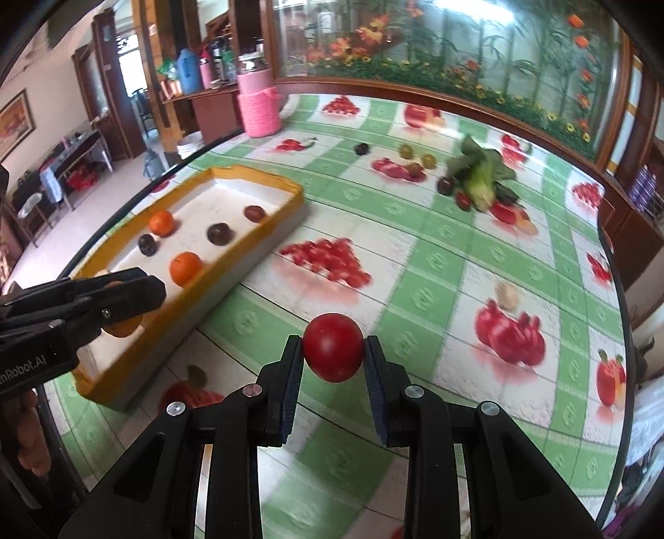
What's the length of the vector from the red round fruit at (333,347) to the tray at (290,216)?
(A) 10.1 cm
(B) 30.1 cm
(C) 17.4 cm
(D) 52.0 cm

C

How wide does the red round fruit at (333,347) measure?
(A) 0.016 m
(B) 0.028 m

B

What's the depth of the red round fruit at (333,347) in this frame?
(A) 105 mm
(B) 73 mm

A

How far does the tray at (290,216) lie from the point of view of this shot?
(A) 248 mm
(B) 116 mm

A

